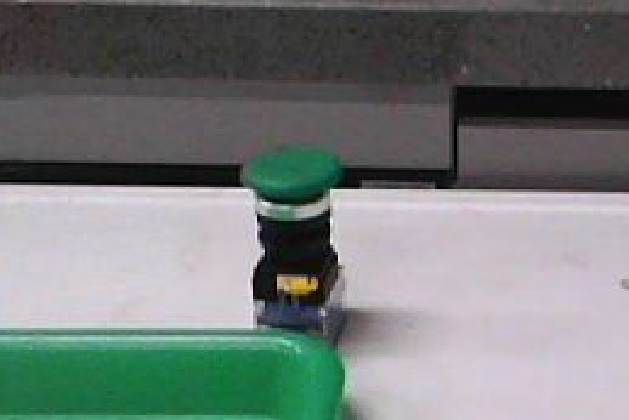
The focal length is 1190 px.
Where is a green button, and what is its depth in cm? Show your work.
Position in the image: (290, 173)
Endpoints: (244, 173), (341, 173)
Span in pixels = 341 − 244 = 97 px
Actual span ≈ 3.6 cm
Depth = focal length × actual span / span in pixels = 1190 × 3.6 / 97 = 44.2 cm
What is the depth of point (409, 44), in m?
0.57
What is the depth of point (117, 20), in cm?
56.8
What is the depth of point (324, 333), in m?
0.47
